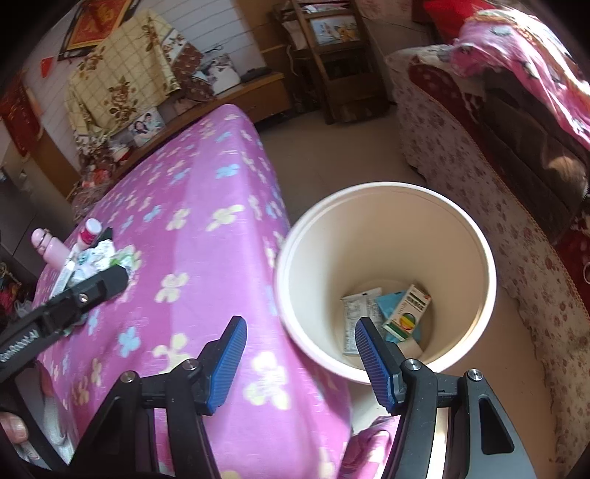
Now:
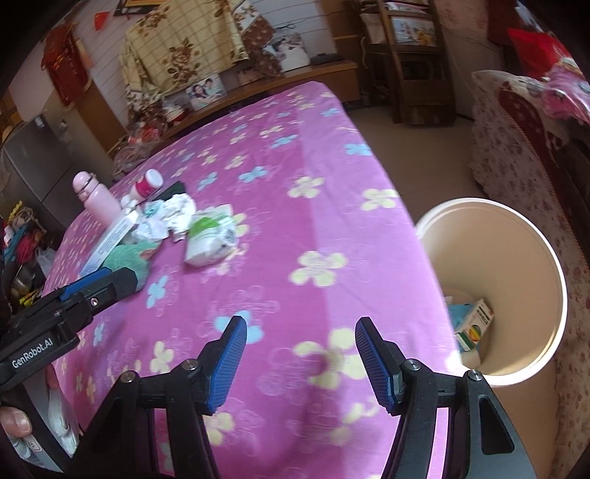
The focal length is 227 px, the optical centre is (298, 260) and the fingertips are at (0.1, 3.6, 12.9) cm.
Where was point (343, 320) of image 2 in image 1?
[179, 327]
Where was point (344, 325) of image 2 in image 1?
[180, 331]
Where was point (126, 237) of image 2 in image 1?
[68, 282]
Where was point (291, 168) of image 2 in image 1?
[175, 203]
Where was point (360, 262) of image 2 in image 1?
[196, 277]
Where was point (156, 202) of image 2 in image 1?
[87, 251]
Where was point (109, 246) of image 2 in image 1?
[59, 291]
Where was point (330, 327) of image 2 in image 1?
[172, 333]
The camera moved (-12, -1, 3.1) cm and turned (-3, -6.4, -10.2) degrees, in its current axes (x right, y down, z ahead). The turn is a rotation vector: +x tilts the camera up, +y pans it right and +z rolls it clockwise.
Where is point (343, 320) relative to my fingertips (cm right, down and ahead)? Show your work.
In image 1: (179, 327)
Lens distortion: too large to triangulate
Estimated depth ≈ 14.9 cm
Right of the camera ≈ 3.0 cm
Down from the camera ≈ 4.1 cm
From the fingertips = (right, down, depth) - fingertips = (3.0, 4.1, 14.9) - (0.1, 3.6, 12.9) = (2.9, 0.5, 2.0) cm
Between the fingers? no
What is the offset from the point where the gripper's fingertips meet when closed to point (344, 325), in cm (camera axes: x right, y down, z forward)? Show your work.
In image 1: (180, 331)
Lens distortion: too large to triangulate
Estimated depth ≈ 14.7 cm
Right of the camera ≈ 3.1 cm
Down from the camera ≈ 4.5 cm
From the fingertips = (right, down, depth) - fingertips = (3.1, 4.5, 14.7) - (0.1, 3.6, 12.9) = (3.0, 0.9, 1.8) cm
Between the fingers? no
